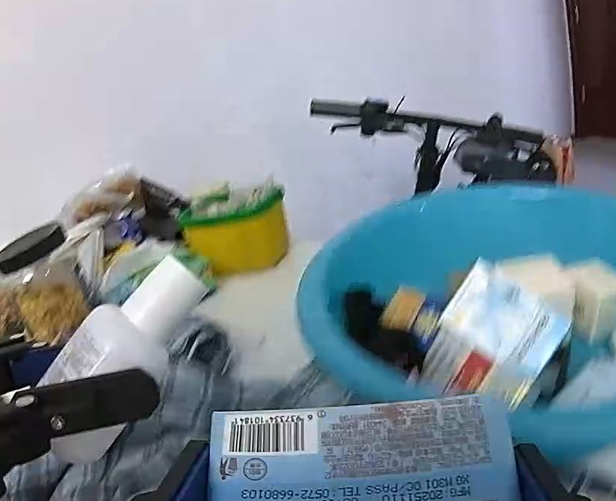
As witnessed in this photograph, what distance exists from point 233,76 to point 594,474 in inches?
39.27

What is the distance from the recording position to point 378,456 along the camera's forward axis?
9.6 cm

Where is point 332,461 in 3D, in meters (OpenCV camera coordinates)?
(0.005, 0.048, 0.098)

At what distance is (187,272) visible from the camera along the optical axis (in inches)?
6.77

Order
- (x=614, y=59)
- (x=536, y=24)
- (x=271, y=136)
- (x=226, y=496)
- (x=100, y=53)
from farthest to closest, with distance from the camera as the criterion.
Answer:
(x=614, y=59) → (x=536, y=24) → (x=271, y=136) → (x=100, y=53) → (x=226, y=496)

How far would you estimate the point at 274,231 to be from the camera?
611 mm

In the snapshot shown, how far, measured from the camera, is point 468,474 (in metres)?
0.089

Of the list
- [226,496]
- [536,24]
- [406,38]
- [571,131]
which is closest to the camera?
[226,496]

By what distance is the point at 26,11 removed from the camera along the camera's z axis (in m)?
0.620

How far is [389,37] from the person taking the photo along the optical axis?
4.583 feet

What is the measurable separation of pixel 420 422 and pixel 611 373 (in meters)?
0.239

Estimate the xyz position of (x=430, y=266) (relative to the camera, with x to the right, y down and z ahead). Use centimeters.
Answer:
(12.2, 1.5, 45.5)

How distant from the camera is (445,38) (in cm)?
167.0

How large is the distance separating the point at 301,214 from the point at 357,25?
60.7 centimetres

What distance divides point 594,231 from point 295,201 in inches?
34.05

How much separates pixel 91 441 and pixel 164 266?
2.86 inches

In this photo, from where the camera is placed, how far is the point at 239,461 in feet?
0.332

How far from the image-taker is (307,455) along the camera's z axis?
0.327ft

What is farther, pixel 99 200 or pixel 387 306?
pixel 99 200

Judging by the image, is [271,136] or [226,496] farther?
[271,136]

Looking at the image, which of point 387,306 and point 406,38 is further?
point 406,38

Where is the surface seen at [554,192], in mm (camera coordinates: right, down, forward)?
(254, -69, 434)

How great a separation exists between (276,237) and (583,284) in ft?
1.278
